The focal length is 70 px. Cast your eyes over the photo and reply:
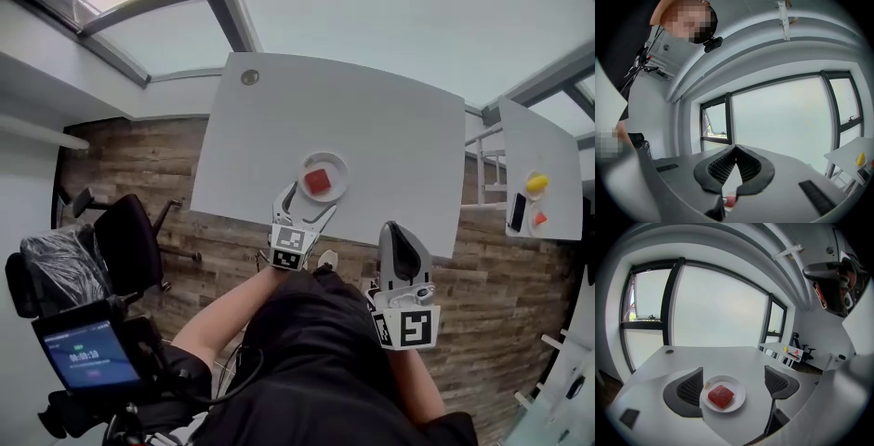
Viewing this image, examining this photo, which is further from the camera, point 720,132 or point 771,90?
point 720,132

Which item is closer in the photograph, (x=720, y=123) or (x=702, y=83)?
(x=702, y=83)

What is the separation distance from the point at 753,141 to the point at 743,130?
0.24 metres

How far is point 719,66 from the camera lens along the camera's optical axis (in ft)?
2.75

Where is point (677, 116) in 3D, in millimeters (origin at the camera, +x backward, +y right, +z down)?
(-1504, -1609, 138)

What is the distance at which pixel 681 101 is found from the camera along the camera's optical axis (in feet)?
5.57

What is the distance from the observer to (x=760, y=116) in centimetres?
93.3

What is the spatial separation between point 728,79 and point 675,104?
1952 mm

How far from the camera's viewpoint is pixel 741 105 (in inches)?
43.65

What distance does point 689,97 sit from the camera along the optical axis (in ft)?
4.93

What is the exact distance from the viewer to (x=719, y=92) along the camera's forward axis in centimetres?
111.6

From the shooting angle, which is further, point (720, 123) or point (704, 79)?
point (720, 123)

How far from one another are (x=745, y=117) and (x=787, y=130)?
639 mm

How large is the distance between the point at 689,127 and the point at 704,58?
1385 millimetres

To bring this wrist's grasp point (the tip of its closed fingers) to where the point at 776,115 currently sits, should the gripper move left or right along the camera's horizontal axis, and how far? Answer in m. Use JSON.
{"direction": "right", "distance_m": 0.573}

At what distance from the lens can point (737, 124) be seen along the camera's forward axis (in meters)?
1.11

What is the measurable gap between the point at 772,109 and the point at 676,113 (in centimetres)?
224.6

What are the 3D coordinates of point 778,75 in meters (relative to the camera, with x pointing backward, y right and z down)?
(-0.743, 0.589, -0.487)

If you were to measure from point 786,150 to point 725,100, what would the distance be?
1248mm

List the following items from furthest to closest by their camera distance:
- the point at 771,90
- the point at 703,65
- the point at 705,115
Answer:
the point at 705,115
the point at 771,90
the point at 703,65

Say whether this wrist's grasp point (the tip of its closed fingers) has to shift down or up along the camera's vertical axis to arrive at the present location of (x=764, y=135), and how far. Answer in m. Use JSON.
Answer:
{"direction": "down", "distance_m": 0.294}

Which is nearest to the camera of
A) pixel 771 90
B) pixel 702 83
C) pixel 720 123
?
pixel 771 90

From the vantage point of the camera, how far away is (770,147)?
0.81m

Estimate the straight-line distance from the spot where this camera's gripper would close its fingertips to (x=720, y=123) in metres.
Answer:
1.43

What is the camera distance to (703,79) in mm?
1067

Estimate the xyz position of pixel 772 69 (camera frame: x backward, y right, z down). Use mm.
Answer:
(-636, 439, -489)

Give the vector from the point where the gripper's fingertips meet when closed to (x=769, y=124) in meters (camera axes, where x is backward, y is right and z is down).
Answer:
(-0.755, 0.486, 0.127)
